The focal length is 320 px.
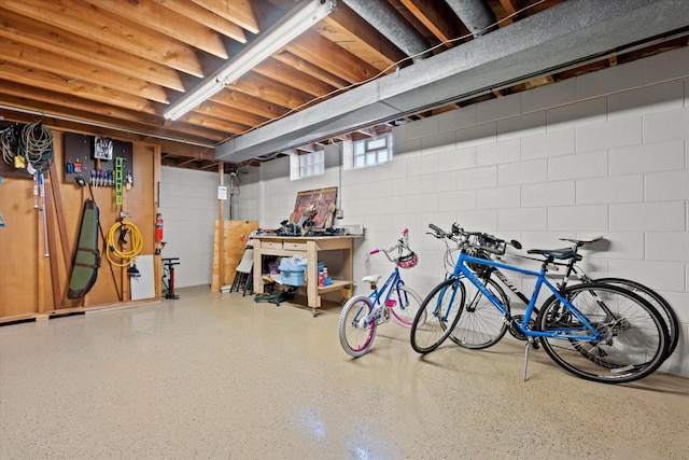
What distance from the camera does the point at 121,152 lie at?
183 inches

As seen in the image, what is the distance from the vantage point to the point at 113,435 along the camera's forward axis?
1.73 metres

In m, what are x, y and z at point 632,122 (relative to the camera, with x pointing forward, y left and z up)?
(2.57, -2.29, 0.86)

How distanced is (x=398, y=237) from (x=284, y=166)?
106 inches

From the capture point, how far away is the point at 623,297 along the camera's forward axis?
256 centimetres

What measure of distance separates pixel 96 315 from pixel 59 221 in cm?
130

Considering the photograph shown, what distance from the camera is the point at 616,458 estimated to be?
62.1 inches

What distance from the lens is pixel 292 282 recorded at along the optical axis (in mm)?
4281

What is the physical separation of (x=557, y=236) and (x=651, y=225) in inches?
24.5

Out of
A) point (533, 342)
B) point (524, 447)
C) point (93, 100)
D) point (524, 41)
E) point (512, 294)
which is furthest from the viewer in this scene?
point (93, 100)

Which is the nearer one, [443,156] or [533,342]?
[533,342]

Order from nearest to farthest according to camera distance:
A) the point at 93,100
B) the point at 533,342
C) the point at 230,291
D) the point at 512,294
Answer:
1. the point at 533,342
2. the point at 512,294
3. the point at 93,100
4. the point at 230,291

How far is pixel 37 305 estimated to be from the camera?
4027mm

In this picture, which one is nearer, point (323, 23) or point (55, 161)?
point (323, 23)

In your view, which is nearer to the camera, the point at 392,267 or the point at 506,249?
the point at 506,249

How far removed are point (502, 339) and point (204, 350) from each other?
2.83 metres

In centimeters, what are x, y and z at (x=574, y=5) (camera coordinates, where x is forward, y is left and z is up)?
(197, -140, 136)

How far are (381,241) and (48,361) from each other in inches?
137

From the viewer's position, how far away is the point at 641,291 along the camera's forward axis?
2.42m

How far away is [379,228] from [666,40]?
3.02m

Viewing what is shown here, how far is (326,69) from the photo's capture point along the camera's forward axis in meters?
2.91

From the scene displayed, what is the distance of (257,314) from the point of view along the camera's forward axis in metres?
4.17

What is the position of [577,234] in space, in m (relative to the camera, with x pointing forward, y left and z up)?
(2.80, -2.02, -0.04)
